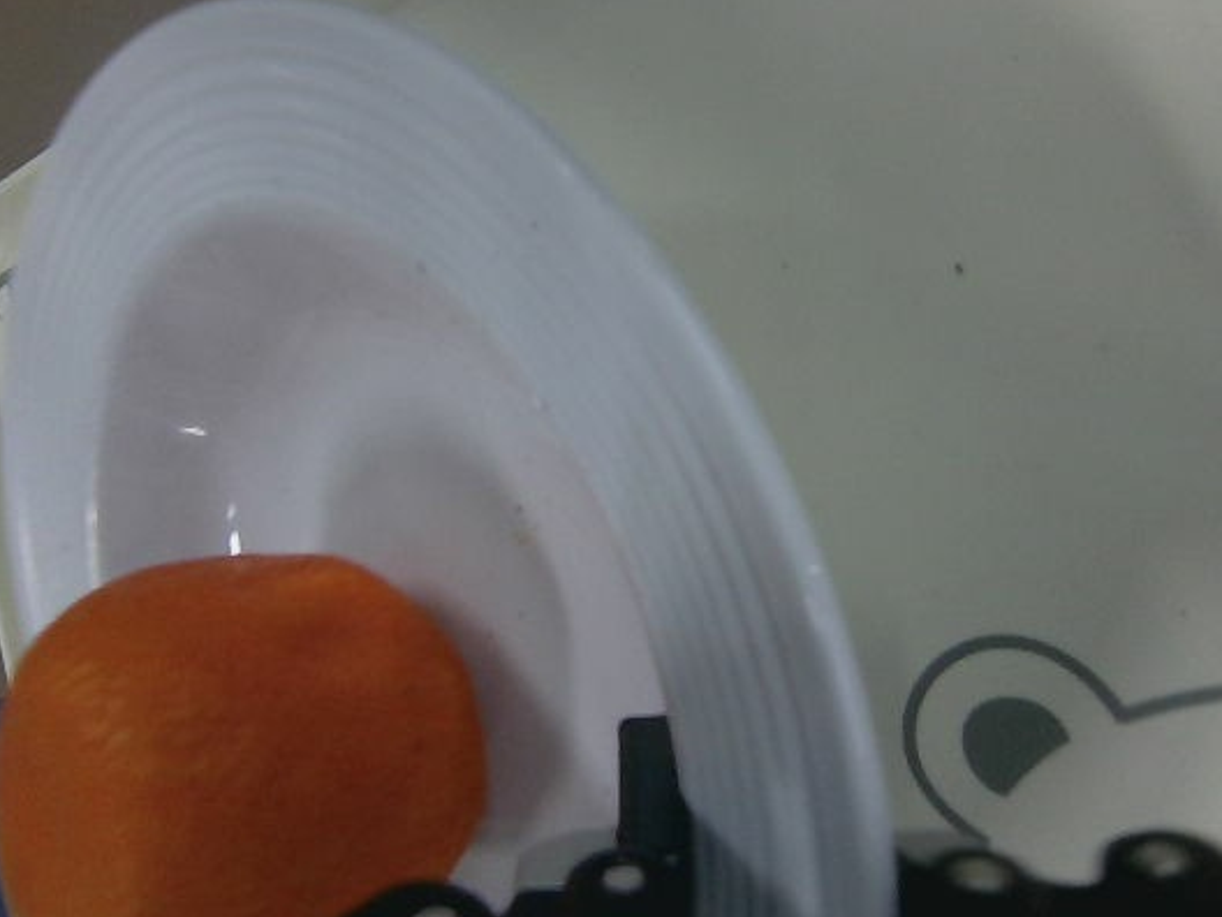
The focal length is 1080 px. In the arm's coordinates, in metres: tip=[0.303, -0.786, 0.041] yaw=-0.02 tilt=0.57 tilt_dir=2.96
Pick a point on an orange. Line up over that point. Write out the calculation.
Orange: at (237, 744)
Where the gripper would land: (789, 719)
Offset right in the picture ~ -0.045 m
Offset up in the picture ~ 0.012 m (as if seen from straight overhead; perspective puts the point's pixel below the landing spot)
Picture right, in the arm's axes = (cos(yaw), sin(yaw)) = (cos(-0.02), sin(-0.02)) = (1.000, -0.020)
Picture up, in the arm's axes = (-sin(yaw), cos(yaw)) = (0.020, 1.000)
Move = offset right * picture right + offset up * picture up = -0.045 * (1.000, -0.020) + 0.012 * (0.020, 1.000) = (-0.045, 0.013) m
Goal = tip + move = (0.303, -0.786) + (-0.045, 0.013) = (0.258, -0.773) m
Length of the move = sqrt((-0.045)**2 + 0.013**2) = 0.047 m
Already lined up (within 0.02 m)? 0.047 >= 0.02, so no
